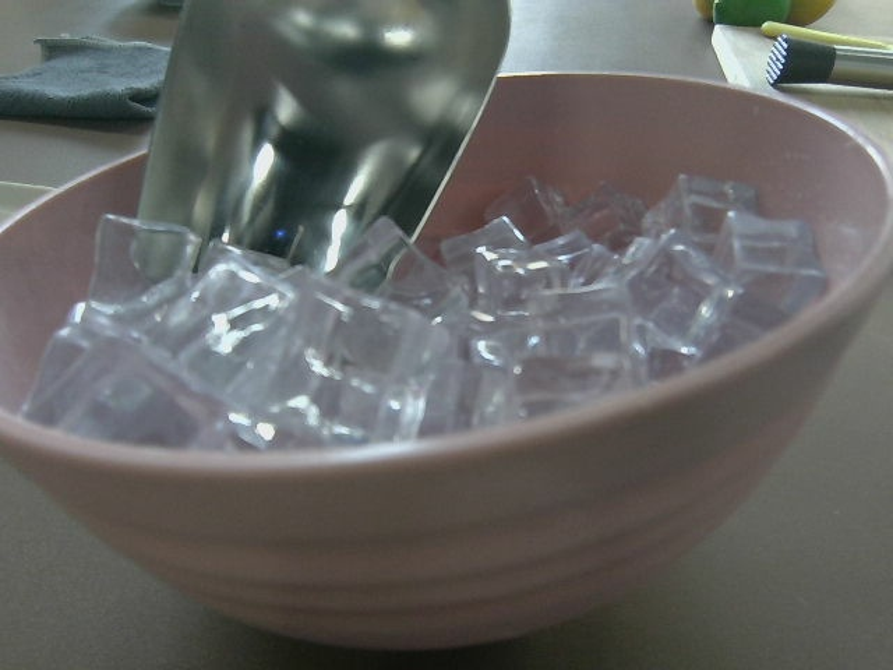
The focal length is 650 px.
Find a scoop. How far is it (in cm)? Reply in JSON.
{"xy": [314, 119], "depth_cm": 17.7}
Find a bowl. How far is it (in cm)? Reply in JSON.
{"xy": [479, 536], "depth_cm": 9.2}
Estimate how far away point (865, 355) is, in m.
0.263
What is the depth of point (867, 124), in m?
0.409
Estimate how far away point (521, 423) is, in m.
0.080
